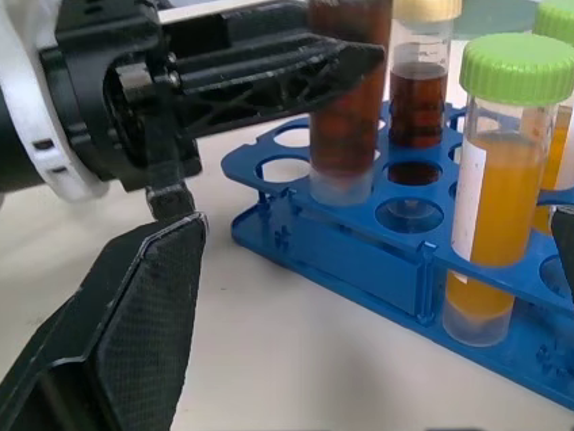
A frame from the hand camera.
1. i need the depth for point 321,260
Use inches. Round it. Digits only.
9
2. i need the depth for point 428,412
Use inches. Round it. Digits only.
7
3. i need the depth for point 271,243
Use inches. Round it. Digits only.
10
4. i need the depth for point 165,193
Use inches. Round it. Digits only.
5
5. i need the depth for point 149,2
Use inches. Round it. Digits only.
7
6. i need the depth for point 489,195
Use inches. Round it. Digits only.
6
